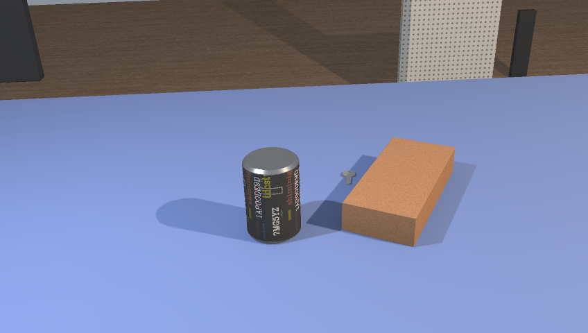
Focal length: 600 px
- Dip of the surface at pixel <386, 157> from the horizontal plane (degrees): 0
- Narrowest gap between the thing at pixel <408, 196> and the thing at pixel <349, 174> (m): 0.034
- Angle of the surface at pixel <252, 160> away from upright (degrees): 90
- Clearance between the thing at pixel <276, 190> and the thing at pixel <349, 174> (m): 0.124
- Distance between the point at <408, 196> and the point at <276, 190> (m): 0.184
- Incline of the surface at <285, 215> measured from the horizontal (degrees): 90
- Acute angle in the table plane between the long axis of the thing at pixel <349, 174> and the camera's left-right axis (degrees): 83
